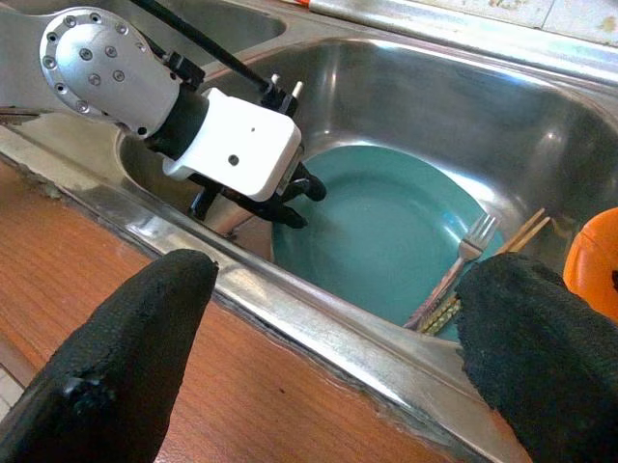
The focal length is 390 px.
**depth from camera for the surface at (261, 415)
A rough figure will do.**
The depth is 0.14 meters.

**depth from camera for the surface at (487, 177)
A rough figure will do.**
The depth is 0.45 meters.

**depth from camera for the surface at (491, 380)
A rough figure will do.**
The depth is 0.08 meters.

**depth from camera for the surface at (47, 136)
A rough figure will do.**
The depth is 0.26 meters.

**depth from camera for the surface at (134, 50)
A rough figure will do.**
The depth is 0.21 meters.

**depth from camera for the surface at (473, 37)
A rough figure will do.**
The depth is 0.46 meters.

